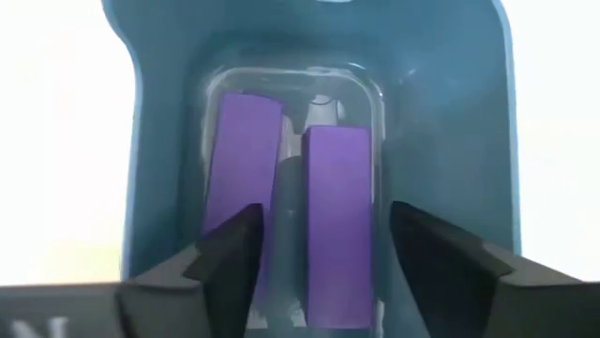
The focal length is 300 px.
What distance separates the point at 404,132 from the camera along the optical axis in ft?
0.40

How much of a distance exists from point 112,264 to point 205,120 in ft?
0.22

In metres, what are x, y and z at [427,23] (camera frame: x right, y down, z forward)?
(0.043, -0.048, 0.101)

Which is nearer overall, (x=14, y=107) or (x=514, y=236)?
(x=514, y=236)

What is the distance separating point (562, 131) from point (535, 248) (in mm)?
56

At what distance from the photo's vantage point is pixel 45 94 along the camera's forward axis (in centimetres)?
11.9

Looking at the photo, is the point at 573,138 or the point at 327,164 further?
the point at 573,138

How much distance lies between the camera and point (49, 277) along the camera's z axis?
0.373 ft

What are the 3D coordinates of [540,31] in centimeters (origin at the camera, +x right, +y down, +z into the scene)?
(11.6, -6.5, 14.3)

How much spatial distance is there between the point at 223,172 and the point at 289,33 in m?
0.06

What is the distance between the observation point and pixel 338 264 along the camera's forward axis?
11.1 centimetres

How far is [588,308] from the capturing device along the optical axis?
0.133 ft

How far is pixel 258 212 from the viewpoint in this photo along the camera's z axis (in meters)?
0.10

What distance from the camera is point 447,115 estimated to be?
0.10 metres

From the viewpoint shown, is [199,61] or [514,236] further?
[199,61]

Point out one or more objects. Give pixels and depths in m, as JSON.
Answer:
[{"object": "blue tray", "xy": [159, 187], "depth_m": 0.096}]

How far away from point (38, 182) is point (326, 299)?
0.12m

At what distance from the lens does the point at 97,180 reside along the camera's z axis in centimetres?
11.9
